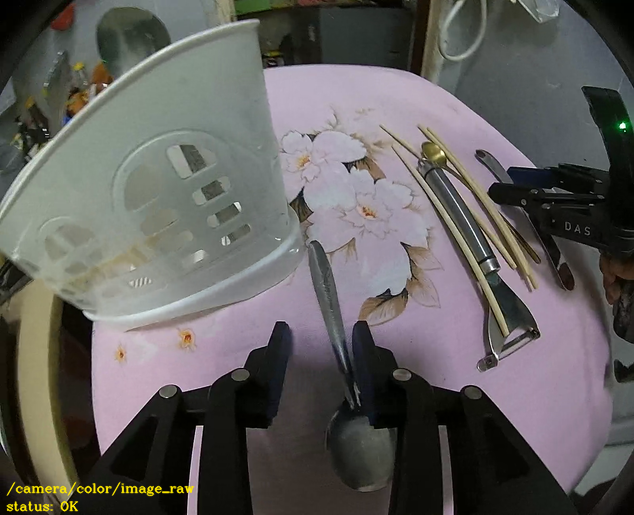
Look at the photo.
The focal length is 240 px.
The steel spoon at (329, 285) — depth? 5.5 inches
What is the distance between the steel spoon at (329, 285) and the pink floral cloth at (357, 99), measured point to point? 9.8 inches
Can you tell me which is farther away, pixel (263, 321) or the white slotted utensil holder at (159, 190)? pixel (263, 321)
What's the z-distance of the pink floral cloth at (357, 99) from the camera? 9.8 inches
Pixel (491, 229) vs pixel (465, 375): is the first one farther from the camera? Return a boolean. true
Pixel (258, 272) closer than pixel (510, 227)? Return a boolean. true
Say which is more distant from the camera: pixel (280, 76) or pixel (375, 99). pixel (280, 76)
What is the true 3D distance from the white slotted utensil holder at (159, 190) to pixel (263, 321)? 3.6 inches
